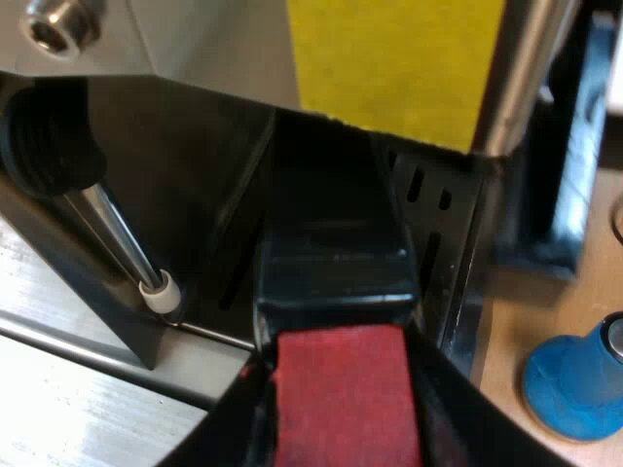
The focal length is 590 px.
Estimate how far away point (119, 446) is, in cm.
23.1
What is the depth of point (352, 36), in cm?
7.3
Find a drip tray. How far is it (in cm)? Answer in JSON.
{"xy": [58, 331], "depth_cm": 25.3}
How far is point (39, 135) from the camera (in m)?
0.14
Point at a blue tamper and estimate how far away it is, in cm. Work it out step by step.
Position in the image: (574, 385)
Endpoints: (572, 337), (572, 439)
Span in the image = 439 - 337 = 102 px
Physical span ≈ 4.7 cm
Depth = focal length * physical span / span in the image = 590 * 4.7 / 102 = 27.2 cm
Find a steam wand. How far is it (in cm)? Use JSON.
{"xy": [129, 239], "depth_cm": 19.1}
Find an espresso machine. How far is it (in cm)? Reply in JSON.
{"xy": [195, 48], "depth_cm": 8.7}
